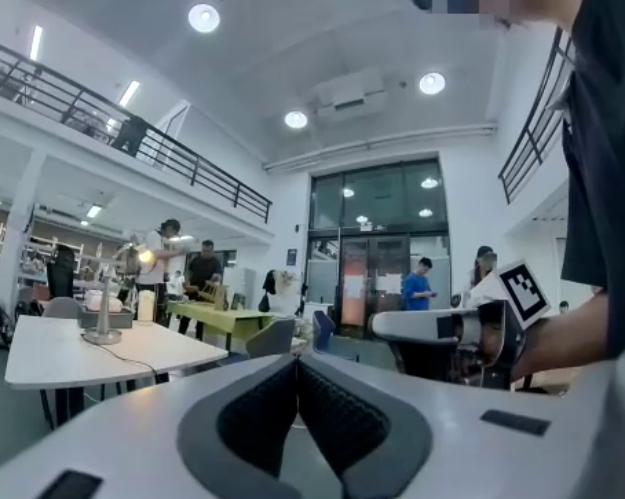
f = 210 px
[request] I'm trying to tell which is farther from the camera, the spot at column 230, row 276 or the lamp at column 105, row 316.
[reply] the spot at column 230, row 276
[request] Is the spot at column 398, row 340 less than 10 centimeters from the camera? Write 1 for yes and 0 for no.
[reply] 0
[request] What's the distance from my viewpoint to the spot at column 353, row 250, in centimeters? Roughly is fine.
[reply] ~511 centimeters
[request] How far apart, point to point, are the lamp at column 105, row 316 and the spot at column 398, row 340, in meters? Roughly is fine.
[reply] ~0.93 meters
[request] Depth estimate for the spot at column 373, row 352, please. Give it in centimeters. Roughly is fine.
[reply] ~345 centimeters
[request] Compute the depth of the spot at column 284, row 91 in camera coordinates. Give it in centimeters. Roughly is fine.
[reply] ~421 centimeters
